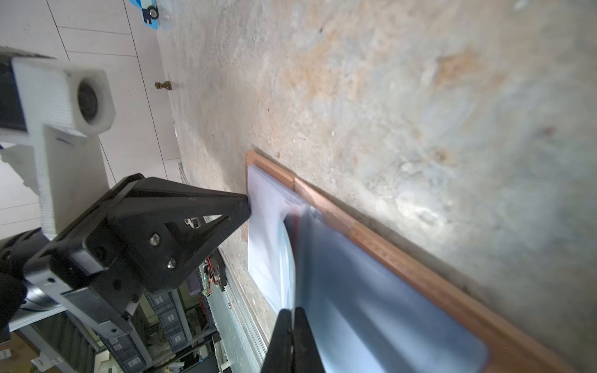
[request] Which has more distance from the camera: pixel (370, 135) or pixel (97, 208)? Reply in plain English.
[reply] The farther one is pixel (97, 208).
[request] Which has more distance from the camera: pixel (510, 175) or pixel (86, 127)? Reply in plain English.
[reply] The farther one is pixel (86, 127).
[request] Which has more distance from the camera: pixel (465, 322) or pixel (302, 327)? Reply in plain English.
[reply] The farther one is pixel (302, 327).
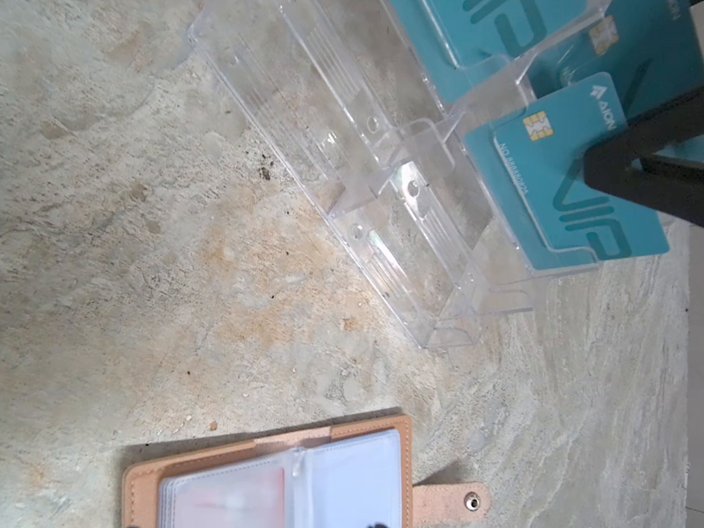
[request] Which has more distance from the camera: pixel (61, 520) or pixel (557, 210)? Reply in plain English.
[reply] The farther one is pixel (557, 210).
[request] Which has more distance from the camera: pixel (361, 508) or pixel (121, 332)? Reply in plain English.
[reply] The farther one is pixel (361, 508).
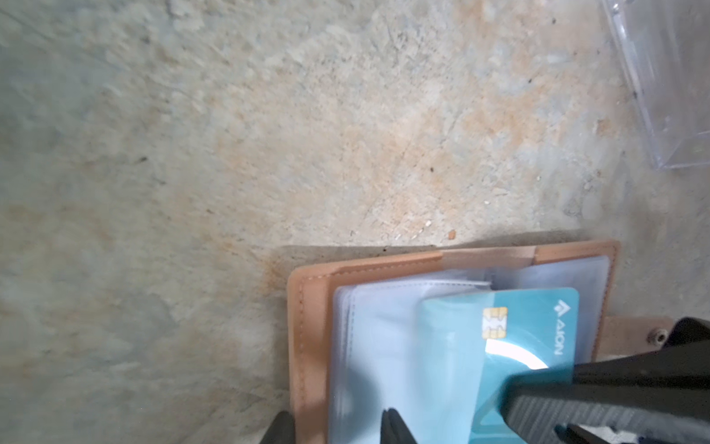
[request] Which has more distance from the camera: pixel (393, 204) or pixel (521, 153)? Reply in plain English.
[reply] The farther one is pixel (521, 153).
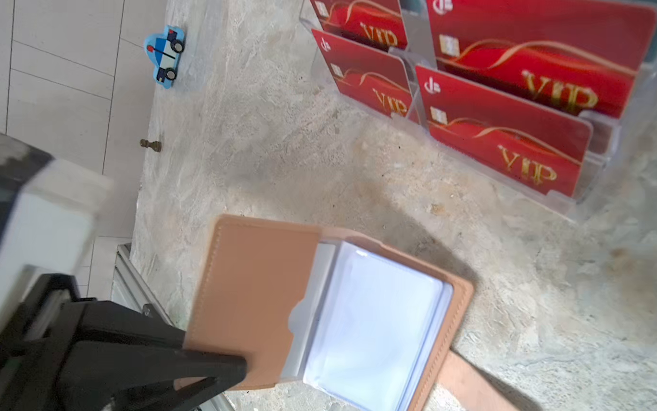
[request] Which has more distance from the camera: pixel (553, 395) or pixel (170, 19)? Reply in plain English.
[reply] The farther one is pixel (170, 19).
